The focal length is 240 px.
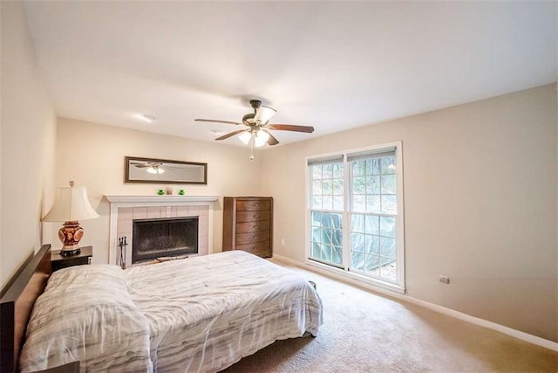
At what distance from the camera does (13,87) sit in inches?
51.0

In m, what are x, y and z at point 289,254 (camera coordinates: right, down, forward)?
(0.21, 1.40, 4.83)

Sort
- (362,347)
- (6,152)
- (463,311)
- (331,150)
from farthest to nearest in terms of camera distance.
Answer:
(331,150) > (463,311) > (362,347) > (6,152)

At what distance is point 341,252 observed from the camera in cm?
397

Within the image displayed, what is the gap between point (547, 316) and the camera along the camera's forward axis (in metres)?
2.16

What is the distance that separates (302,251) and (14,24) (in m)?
4.32

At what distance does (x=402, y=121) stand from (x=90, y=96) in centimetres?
383

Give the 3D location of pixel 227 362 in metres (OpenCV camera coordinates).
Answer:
(-0.37, 1.29, 1.72)

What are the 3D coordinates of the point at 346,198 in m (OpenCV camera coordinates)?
(1.11, 0.20, 3.86)

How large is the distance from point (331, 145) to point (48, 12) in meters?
3.54

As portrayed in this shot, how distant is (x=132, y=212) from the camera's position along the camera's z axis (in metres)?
3.92

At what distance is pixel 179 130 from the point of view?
13.2 ft

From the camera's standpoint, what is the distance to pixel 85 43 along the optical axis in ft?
5.51

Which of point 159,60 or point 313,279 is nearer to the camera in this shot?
point 159,60

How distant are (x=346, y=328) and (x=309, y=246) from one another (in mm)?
2050

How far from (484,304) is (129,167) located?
16.9 ft

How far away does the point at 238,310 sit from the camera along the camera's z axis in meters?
1.82

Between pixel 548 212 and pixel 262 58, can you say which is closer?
pixel 262 58

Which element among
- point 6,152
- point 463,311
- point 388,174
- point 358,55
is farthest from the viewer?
point 388,174

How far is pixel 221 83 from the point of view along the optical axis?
2256 millimetres

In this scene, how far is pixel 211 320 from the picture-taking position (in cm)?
168

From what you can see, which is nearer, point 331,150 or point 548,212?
point 548,212

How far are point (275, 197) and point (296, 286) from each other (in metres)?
3.04
